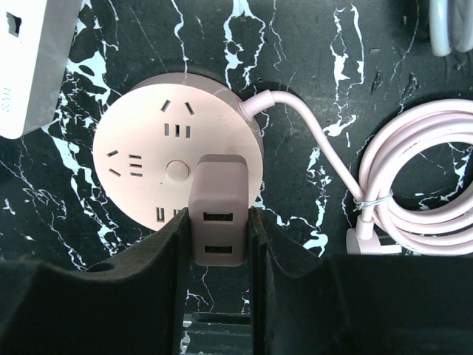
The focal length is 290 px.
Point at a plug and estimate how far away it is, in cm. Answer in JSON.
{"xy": [219, 191], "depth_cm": 12.6}
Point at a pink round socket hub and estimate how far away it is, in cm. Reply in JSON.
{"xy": [178, 117], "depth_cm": 16.2}
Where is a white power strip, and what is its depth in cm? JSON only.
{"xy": [37, 27], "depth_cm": 14.5}
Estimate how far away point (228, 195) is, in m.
0.124
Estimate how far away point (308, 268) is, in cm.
7.2
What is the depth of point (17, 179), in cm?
22.8
